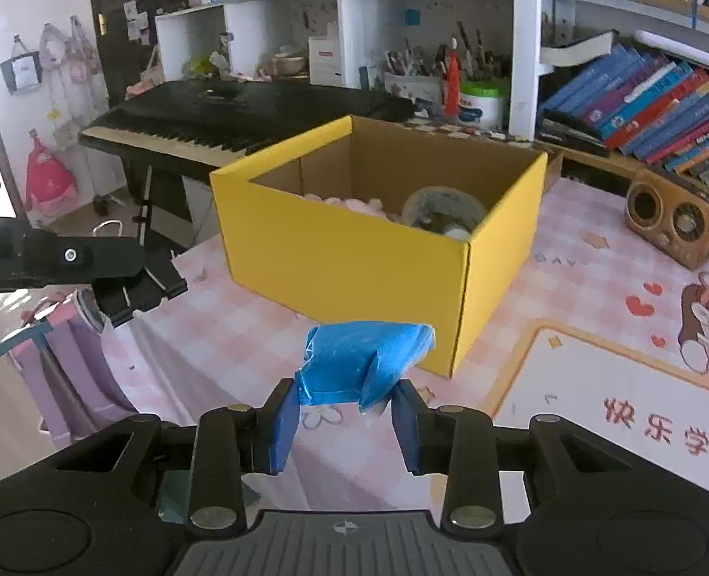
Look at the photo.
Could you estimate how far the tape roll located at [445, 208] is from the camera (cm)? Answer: 41.7 cm, roughly.
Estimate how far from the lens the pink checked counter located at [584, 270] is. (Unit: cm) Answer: The depth is 43.3 cm.
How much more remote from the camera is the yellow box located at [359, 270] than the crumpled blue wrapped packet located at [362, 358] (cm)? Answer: By about 18.6 cm.
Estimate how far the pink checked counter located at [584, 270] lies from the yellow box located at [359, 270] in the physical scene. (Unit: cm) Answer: Close to 27.2 cm.
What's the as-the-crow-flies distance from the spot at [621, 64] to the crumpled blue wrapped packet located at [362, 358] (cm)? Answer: Approximately 72.5 cm.
